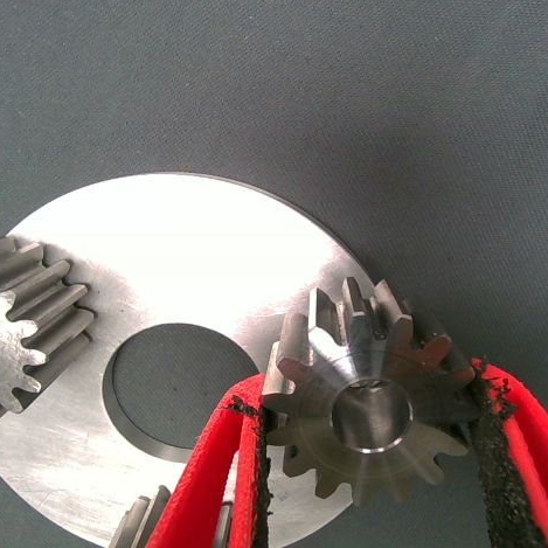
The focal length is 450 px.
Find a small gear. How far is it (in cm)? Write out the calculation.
Location: (365, 399)
Opposite edges: (281, 335), (435, 455)
Apparent span = sqrt((435 - 281)^2 + (455 - 335)^2) = 195 px
Actual span ≈ 3.8 cm
Distance from the camera = focal length * actual span / apparent span = 450 * 3.8 / 195 = 8.8 cm
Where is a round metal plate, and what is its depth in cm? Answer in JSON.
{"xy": [171, 249], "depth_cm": 12.5}
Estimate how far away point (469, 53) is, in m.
0.121
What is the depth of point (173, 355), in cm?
14.2
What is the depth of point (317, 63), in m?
0.121
